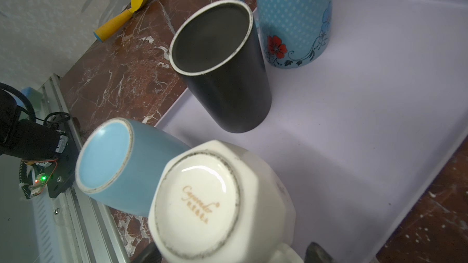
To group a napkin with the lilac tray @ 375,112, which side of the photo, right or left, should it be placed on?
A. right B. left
A
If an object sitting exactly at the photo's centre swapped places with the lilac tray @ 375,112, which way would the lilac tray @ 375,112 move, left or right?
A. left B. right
A
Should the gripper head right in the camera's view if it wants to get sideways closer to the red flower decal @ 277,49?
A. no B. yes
B
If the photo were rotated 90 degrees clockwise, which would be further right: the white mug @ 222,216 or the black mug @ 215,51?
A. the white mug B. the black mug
B
